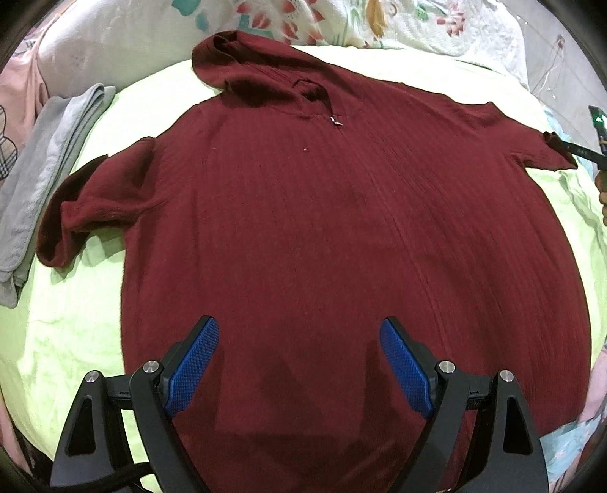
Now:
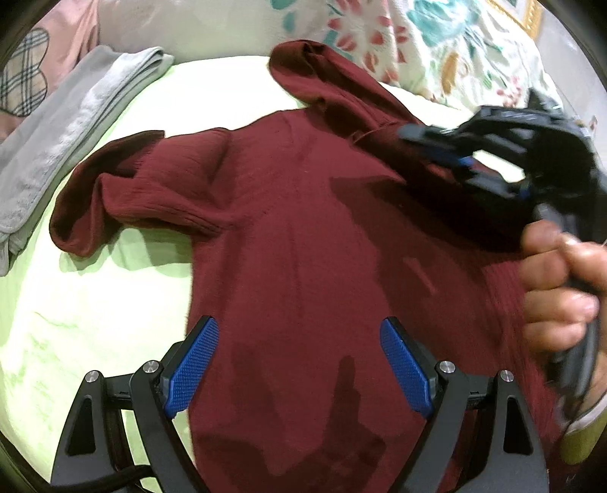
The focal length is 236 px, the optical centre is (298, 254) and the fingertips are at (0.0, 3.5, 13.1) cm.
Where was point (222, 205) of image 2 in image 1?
[145, 198]
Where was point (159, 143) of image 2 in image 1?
[100, 165]
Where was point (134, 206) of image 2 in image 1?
[79, 218]
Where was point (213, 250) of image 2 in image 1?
[135, 235]
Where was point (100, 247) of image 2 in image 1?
[74, 256]
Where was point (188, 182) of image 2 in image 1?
[116, 189]
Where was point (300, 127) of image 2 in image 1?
[212, 112]
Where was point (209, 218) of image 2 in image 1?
[129, 209]
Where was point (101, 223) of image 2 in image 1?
[70, 239]
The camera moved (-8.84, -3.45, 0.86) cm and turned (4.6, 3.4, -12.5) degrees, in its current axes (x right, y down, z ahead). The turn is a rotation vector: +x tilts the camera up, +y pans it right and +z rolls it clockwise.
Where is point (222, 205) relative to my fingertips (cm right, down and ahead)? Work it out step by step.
Match in image 1: (145, 198)
Lens distortion: too large to triangulate
Estimated depth ≈ 18.6 cm
Right of the camera ≈ -6.4 cm
Down from the camera ≈ -4.1 cm
From the fingertips = (right, down, depth) - fingertips = (-6.4, -4.1, 18.6) - (0.0, 3.5, 13.1) = (-6.4, -7.6, 5.5) cm
Would closing now pinch that exact spot? no
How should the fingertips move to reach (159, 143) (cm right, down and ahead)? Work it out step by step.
Match in image 1: (100, 165)
Lens distortion: too large to triangulate
Estimated depth ≈ 17.3 cm
Right of the camera ≈ -13.0 cm
Down from the camera ≈ -10.3 cm
From the fingertips = (right, down, depth) - fingertips = (-13.0, -10.3, 17.3) - (0.0, 3.5, 13.1) = (-13.0, -13.8, 4.2) cm
Would closing now pinch that exact spot? no
